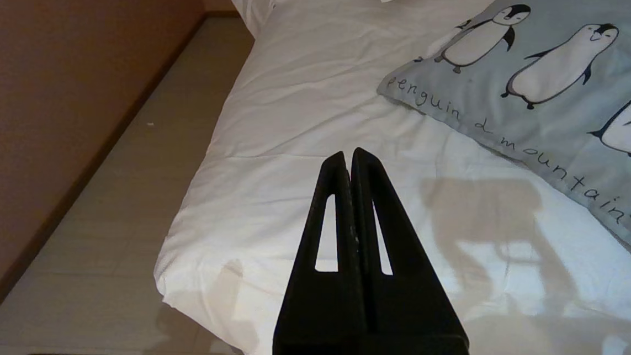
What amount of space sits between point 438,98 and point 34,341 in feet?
3.85

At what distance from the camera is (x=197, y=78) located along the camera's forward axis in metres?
1.78

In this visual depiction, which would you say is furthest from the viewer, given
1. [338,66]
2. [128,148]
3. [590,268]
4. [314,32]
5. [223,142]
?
[128,148]

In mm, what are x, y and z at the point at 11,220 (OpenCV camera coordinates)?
(-894, 125, 1044)

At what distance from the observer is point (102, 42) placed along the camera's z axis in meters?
1.38

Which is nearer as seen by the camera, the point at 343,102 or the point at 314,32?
the point at 343,102

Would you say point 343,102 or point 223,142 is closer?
point 223,142

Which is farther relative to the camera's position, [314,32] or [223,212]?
[314,32]

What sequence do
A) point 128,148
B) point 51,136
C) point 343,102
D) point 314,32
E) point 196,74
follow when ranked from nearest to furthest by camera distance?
point 343,102
point 314,32
point 51,136
point 128,148
point 196,74

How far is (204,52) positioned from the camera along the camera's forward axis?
1943mm

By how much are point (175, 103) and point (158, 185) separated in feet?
1.65

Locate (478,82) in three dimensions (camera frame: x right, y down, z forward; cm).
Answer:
(23.1, -13.5, 50.3)

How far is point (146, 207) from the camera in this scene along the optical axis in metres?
1.25

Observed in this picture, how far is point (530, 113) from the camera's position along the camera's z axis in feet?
1.51

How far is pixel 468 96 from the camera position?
51.4cm

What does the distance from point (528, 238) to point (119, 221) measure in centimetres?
121.7

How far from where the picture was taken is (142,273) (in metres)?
1.08

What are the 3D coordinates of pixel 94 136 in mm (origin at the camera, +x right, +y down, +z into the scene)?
(-845, -156, 1364)

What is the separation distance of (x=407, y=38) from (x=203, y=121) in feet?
3.37

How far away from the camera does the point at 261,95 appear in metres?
0.64

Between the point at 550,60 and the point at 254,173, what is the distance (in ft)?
1.36

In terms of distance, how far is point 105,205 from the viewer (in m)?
1.26

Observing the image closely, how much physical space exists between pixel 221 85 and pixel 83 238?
90.6 cm
